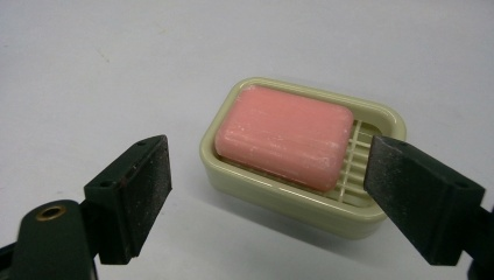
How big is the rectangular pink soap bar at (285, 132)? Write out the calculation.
True span ≈ 7.3 cm
Opposite edges: (228, 114), (343, 152)
Span in pixels = sqrt((343 - 228)^2 + (152 - 114)^2) = 121 px
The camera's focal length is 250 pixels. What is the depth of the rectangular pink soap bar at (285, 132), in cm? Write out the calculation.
Distance from the camera = focal length * true span / span in pixels = 250 * 7.3 / 121 = 15.1 cm
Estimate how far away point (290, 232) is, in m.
0.163
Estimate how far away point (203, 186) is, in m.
0.187
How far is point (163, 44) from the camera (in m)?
0.285
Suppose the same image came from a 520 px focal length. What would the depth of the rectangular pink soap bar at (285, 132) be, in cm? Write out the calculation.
Distance from the camera = focal length * true span / span in pixels = 520 * 7.3 / 121 = 31.4 cm
